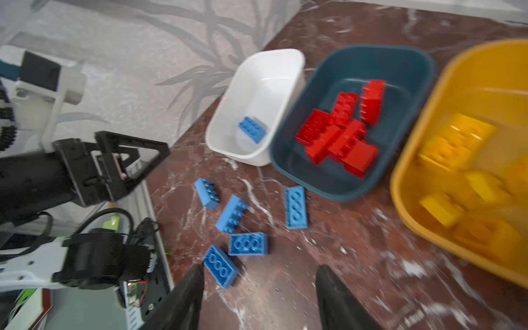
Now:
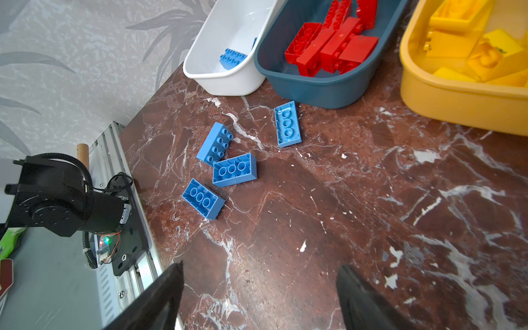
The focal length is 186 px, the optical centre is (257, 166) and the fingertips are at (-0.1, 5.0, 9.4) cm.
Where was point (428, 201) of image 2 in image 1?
[411, 312]
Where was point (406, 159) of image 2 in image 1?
[396, 267]
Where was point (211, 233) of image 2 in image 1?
[226, 297]
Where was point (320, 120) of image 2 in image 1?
[325, 208]
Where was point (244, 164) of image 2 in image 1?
[256, 242]
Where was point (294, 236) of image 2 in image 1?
[298, 319]
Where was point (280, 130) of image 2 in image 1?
[289, 212]
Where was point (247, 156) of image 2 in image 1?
[259, 235]
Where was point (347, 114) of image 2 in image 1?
[348, 208]
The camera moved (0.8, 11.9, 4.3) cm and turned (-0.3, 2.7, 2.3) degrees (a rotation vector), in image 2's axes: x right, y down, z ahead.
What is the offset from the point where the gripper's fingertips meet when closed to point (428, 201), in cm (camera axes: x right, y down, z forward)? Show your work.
Match in image 1: (411, 312)
Lens distortion: small, but non-square pixels can throw off triangulation
Depth by eye ≈ 18.1 cm
Right of the camera ≈ 16.8 cm
Down from the camera ≈ 3.2 cm
Offset = (right, down, depth) − fingertips = (16.8, 3.2, 18.1) − (-0.1, 5.0, 9.4) = (16.9, -1.8, 8.7) cm
Between the fingers? no
